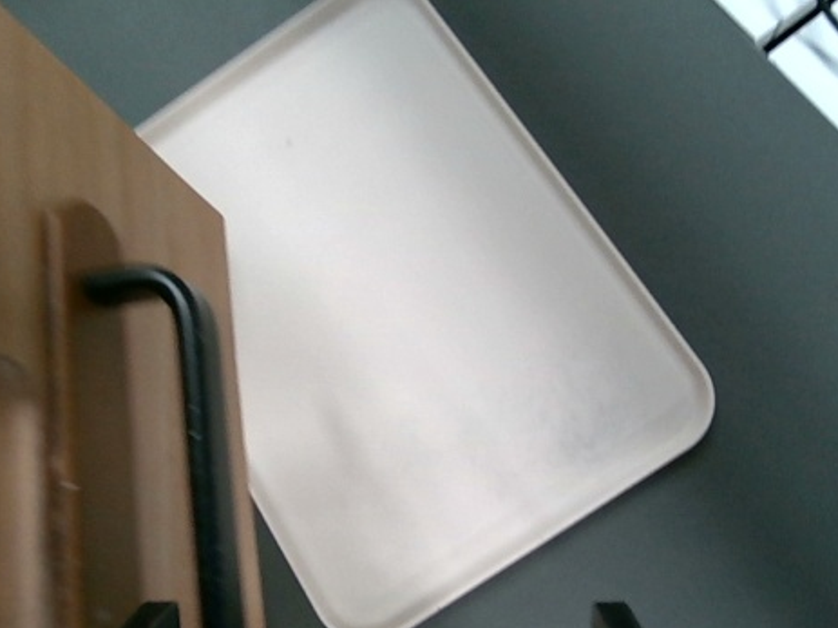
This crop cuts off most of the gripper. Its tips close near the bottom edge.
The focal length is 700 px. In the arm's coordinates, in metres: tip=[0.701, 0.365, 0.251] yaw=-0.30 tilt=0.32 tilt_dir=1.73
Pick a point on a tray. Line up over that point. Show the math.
Tray: at (460, 370)
Going straight down, the gripper lands at: (479, 534)
Offset right in the image ≈ -0.008 m
Offset up in the image ≈ 0.101 m
Image right, in the arm's axes = (cos(yaw), sin(yaw)) = (cos(-0.30), sin(-0.30)) = (0.955, -0.296)
Image up, in the arm's axes = (-sin(yaw), cos(yaw)) = (0.296, 0.955)
Move = offset right × image right + offset up × image up = -0.008 × (0.955, -0.296) + 0.101 × (0.296, 0.955) = (0.022, 0.099) m
New position = tip + move = (0.701, 0.365) + (0.022, 0.099) = (0.723, 0.464) m
Length of the move = √(0.022² + 0.099²) = 0.101 m
Lined up before the move (within 0.02 m)? 0.101 ≥ 0.02, so no
